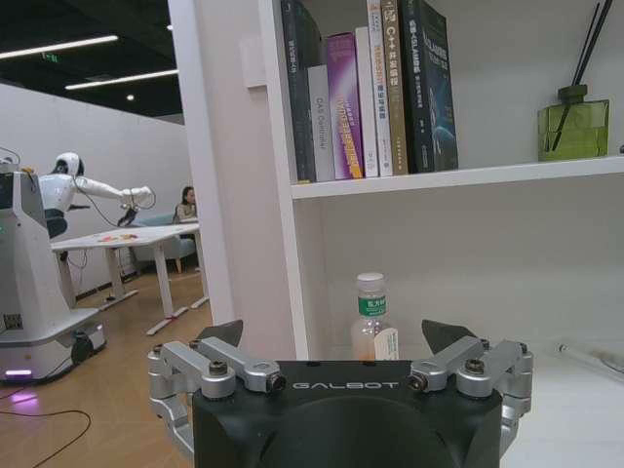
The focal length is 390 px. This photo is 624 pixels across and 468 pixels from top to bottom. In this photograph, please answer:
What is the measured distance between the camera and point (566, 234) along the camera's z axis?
2.259 feet

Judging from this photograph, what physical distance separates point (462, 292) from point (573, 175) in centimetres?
33.5

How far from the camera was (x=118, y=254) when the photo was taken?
4600mm

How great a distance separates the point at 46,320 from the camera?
7.776ft

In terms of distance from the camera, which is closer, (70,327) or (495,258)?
(495,258)

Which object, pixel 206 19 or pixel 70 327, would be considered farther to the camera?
pixel 70 327

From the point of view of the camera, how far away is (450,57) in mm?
664

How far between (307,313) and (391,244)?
258mm

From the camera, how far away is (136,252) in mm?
5049

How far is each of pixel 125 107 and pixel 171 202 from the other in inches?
63.15

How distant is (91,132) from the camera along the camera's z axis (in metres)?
4.21

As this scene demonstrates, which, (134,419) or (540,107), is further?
(134,419)

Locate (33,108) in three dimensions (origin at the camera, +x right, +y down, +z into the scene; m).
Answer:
(-2.651, -1.247, 3.616)

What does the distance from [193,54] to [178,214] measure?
4.42m

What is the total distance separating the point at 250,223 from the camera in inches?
31.16

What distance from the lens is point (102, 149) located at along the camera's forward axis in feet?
14.26

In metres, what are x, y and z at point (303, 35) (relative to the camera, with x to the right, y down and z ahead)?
(-0.015, -0.296, 0.553)

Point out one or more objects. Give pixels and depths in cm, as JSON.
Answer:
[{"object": "green label", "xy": [371, 306], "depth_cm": 55.2}]
